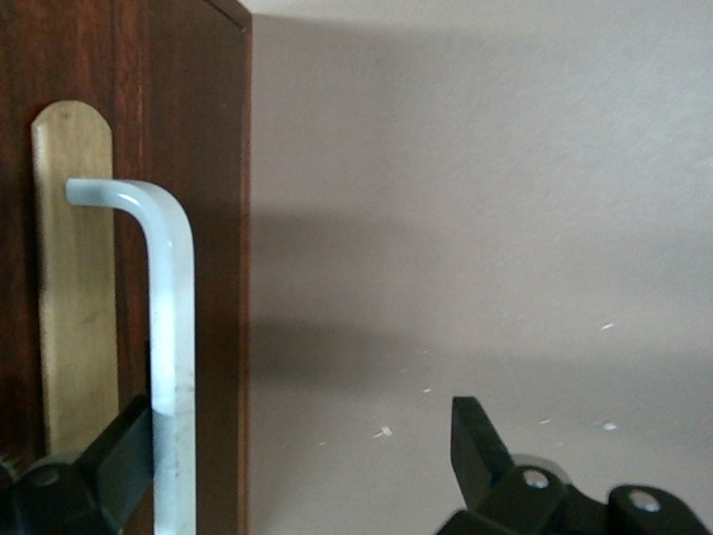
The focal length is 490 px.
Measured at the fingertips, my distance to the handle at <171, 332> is 6 centimeters.
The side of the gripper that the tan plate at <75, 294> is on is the left.
